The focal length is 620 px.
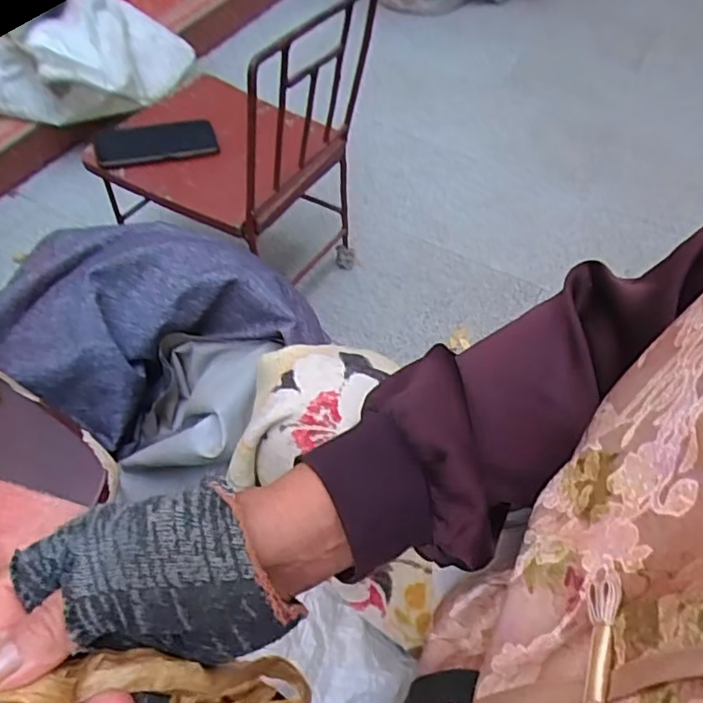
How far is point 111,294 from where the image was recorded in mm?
614

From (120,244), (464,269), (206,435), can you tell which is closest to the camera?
(206,435)

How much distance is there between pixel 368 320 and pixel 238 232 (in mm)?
326

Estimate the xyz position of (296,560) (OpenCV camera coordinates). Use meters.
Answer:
(-0.023, 0.088, 0.263)

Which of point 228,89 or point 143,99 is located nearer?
point 228,89

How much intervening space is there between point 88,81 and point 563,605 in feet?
4.106

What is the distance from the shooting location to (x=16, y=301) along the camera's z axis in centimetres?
72.8

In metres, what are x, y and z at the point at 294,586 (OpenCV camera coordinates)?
(-0.025, 0.102, 0.269)

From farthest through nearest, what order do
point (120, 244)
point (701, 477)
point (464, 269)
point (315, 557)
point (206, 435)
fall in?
point (464, 269) > point (120, 244) > point (206, 435) > point (315, 557) > point (701, 477)

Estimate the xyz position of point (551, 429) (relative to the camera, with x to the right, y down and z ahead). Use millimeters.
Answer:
(96, 37, 295)

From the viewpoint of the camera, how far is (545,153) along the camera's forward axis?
54.25 inches

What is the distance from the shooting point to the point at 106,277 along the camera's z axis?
1.987 feet

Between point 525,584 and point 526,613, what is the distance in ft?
0.034

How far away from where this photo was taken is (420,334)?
1049 millimetres

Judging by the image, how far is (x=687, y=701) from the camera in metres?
0.124

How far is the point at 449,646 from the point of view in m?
0.337

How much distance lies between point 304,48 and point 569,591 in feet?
2.162

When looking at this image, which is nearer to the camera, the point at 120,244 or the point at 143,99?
the point at 120,244

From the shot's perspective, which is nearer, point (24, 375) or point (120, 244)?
point (24, 375)

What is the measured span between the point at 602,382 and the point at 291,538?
0.538 ft

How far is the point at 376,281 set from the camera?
1134 mm

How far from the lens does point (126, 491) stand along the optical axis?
0.606 m

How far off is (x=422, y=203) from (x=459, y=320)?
1.034 ft
